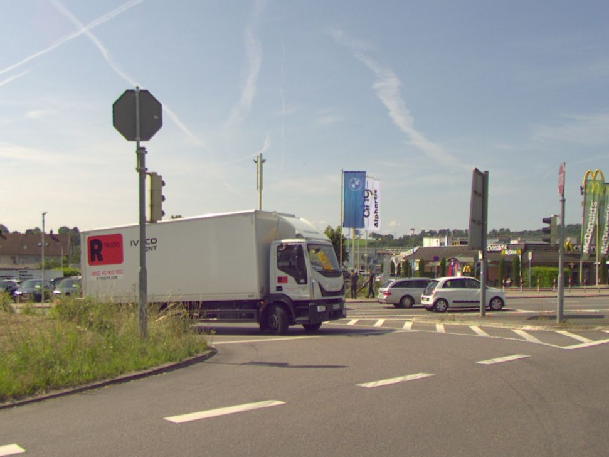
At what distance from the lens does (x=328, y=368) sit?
9.58 metres

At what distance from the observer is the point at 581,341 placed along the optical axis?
13.9 metres

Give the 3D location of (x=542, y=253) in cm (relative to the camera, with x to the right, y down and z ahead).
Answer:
(2436, 263, 6852)

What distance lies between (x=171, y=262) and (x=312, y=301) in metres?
4.91

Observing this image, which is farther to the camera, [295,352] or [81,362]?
[295,352]

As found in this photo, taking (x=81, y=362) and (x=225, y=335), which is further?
(x=225, y=335)

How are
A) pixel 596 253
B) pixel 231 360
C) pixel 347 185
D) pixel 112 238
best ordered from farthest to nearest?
1. pixel 596 253
2. pixel 347 185
3. pixel 112 238
4. pixel 231 360

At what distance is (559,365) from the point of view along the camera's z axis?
10211mm

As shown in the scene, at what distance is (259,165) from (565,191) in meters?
39.3

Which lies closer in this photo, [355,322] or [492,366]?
[492,366]

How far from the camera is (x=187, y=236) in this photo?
19196 millimetres

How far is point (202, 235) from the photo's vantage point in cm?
1894

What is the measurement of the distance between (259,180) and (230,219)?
38.2 meters

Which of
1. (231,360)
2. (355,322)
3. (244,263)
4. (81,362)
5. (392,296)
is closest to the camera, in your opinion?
(81,362)

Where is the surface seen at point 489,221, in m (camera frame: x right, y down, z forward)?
(6.63, -0.22, 23.85)

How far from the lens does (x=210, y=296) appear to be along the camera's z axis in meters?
18.7

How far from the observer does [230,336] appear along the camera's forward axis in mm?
17629

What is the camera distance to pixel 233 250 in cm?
1842

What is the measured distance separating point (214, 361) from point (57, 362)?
114 inches

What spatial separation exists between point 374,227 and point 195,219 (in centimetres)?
2600

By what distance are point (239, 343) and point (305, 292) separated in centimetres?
331

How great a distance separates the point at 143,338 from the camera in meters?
10.5

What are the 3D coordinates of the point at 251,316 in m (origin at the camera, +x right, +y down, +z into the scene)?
(-1.61, 2.52, 18.44)
